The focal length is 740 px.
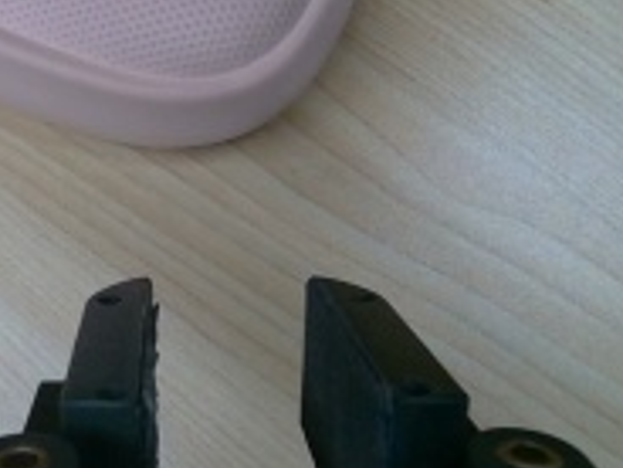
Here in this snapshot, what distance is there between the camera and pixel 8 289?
0.184m

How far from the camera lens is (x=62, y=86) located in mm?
171

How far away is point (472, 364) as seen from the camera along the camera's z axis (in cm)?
19.7

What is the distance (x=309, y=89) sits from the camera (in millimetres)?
203

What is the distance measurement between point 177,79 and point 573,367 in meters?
0.123

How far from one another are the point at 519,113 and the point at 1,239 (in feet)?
0.462

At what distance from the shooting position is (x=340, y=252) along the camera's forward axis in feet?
0.648

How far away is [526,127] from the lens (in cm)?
20.8

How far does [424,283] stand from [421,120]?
4.3cm

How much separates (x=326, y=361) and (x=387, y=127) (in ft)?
0.382

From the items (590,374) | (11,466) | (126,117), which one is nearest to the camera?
(11,466)

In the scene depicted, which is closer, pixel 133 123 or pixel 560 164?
pixel 133 123

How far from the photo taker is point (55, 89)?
172mm

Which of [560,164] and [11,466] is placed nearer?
[11,466]

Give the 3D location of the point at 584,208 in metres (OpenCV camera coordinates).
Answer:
(0.068, -0.006, 0.207)

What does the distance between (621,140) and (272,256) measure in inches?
3.73

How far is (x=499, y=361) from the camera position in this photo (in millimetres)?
198

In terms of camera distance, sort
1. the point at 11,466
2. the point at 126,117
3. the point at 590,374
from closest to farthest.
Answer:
the point at 11,466, the point at 126,117, the point at 590,374

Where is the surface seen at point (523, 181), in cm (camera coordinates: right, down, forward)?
(5.3, -1.3, 20.6)

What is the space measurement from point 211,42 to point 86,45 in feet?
0.097

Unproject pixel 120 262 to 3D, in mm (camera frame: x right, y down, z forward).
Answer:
(-51, 7, 190)

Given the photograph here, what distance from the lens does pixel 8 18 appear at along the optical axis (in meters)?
0.167
